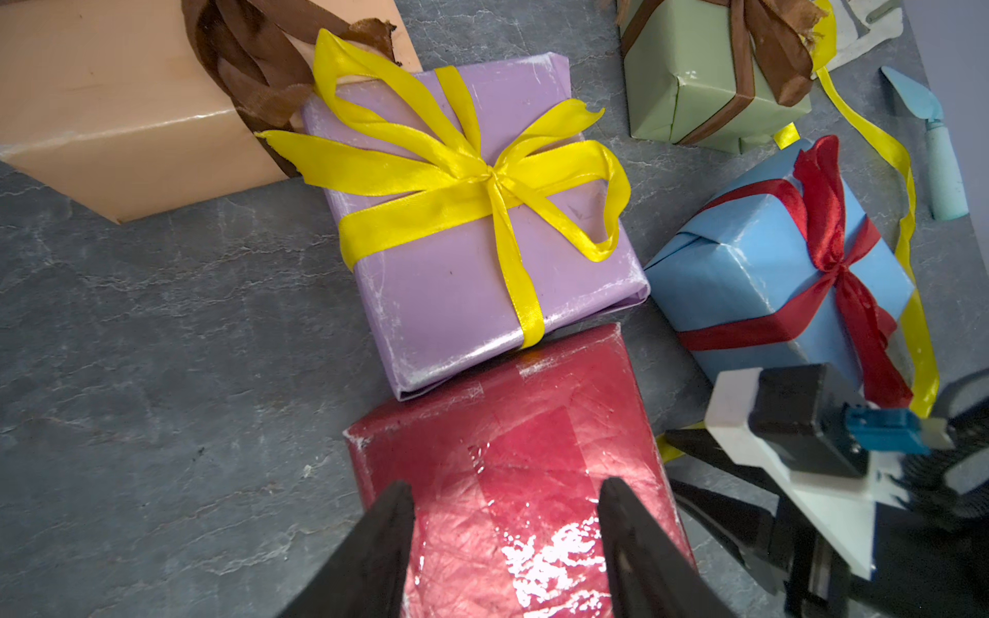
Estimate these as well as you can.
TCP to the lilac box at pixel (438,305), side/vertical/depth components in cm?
2.6 left; 2.0 up; 7.1 forward
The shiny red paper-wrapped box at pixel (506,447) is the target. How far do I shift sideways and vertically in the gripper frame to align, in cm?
0.4 right; 3.1 down
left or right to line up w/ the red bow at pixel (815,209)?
right
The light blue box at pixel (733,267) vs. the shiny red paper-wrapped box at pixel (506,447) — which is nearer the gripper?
shiny red paper-wrapped box
